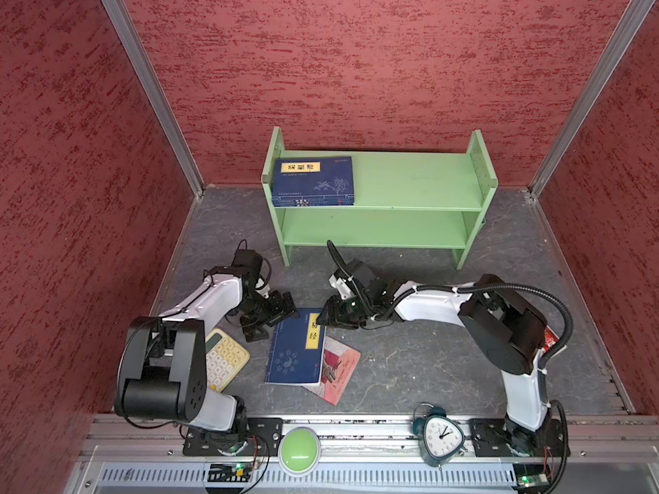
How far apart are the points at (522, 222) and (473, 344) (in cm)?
47.6
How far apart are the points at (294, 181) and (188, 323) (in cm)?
43.5
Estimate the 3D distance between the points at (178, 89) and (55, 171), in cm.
43.1
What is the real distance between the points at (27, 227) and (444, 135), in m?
1.02
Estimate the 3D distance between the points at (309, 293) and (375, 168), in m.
0.39
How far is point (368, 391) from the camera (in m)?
0.82
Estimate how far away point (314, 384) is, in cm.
81.0
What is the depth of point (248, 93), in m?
0.99
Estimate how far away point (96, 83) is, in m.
0.77
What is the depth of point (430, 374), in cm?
84.5
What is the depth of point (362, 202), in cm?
81.4
